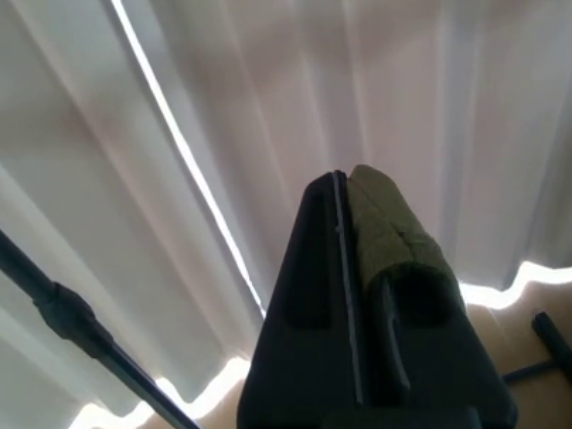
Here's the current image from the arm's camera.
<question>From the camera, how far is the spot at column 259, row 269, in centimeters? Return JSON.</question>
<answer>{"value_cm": 89.5}</answer>
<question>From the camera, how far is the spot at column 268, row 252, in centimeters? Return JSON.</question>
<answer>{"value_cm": 87.3}</answer>
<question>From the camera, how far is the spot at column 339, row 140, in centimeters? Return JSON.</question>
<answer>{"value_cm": 72.1}</answer>
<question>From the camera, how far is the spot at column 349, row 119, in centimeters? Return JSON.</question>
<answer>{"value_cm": 70.5}</answer>
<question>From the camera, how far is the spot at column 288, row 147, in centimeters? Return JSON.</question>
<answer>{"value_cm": 71.9}</answer>
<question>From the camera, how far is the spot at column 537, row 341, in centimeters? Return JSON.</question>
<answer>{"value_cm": 105.6}</answer>
